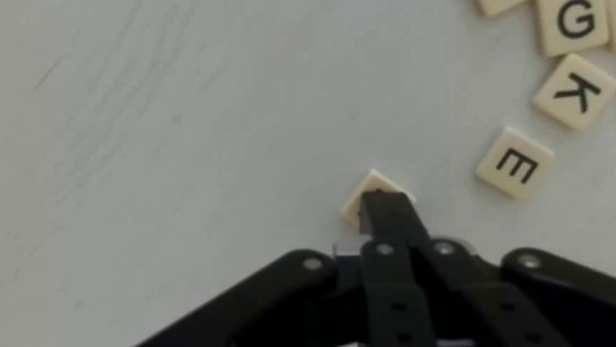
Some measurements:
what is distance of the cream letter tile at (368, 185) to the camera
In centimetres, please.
Roughly 17.8 centimetres
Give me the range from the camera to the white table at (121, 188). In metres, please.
Roughly 0.181 metres
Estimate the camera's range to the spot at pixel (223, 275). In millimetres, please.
Roughly 189 millimetres
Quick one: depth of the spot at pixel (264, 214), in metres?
Roughly 0.182 metres
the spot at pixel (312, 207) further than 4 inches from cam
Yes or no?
Yes
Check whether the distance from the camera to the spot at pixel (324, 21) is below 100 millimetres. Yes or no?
No
